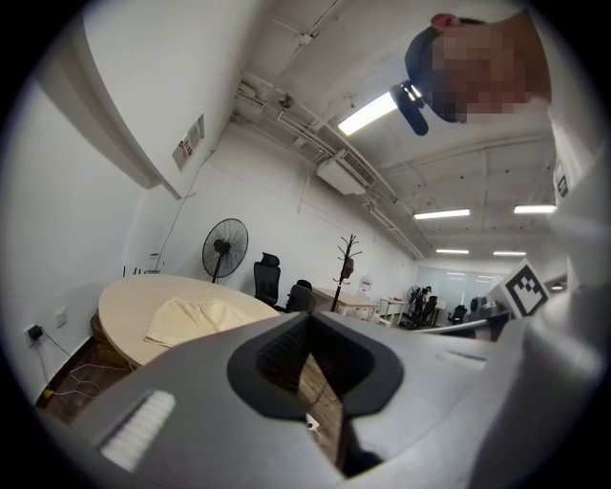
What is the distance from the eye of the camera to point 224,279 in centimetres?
187.4

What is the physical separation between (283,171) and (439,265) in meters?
6.729

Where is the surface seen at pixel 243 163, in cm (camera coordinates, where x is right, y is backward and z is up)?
(-102.9, -199.8, 122.1)

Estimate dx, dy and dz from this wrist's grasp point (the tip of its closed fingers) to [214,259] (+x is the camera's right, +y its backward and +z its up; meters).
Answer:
(-1.149, -1.430, -0.172)

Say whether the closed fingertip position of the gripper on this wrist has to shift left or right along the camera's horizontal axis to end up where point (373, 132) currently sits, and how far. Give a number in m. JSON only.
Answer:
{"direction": "right", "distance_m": 1.060}

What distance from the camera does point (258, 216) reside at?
2.168 metres

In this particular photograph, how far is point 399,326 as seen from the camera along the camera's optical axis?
11.589ft

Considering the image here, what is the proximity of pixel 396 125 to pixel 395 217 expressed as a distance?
272.5 centimetres

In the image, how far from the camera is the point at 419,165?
6.814 ft

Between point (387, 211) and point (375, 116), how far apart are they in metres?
2.790

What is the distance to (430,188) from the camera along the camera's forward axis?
8.546 feet

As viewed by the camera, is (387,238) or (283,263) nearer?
(283,263)

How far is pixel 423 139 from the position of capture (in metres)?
1.639

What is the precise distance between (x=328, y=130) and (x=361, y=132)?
55.1 centimetres

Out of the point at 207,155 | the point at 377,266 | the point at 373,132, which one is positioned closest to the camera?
the point at 207,155

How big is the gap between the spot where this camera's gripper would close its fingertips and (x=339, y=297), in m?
2.365

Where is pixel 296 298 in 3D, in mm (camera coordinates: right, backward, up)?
(-173, -1908, -806)

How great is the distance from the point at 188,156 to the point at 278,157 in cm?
147.5

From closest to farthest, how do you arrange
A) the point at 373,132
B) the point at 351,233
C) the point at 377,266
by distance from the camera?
1. the point at 373,132
2. the point at 351,233
3. the point at 377,266

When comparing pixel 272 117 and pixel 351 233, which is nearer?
pixel 272 117

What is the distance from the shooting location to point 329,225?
117.46 inches

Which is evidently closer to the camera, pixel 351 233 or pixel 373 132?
pixel 373 132

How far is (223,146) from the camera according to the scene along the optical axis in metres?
1.798

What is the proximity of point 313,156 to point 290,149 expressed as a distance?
1.720 feet

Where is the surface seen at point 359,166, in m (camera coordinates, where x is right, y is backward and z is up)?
(0.862, -2.215, 1.267)

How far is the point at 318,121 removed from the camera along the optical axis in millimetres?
1753

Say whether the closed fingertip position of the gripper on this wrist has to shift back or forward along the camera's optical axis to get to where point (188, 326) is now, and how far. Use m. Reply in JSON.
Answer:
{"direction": "forward", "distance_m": 0.308}
